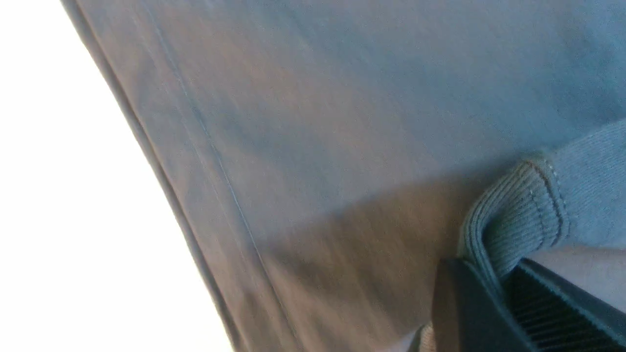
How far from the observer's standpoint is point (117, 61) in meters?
0.163

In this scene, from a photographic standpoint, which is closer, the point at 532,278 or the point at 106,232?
the point at 532,278

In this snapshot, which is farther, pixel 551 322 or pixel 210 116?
pixel 210 116

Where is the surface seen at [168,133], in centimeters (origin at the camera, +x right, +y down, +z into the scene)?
(-5.5, -1.8, 16.7)

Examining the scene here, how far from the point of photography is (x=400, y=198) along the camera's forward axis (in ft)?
0.588

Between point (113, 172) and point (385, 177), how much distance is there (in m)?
0.104

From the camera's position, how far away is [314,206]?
17.3 centimetres

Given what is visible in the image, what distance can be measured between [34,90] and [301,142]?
9.7 cm

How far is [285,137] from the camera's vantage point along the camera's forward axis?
0.172m

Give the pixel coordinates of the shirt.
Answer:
(343, 121)

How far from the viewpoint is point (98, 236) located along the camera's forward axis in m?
0.165

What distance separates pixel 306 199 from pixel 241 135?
0.035 metres

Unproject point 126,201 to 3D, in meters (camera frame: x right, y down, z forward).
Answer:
(-0.070, 0.008, 0.165)

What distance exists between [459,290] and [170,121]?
4.73 inches

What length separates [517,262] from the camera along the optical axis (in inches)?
4.43

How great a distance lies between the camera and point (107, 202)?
164 mm

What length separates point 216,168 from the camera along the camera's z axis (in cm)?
17.0
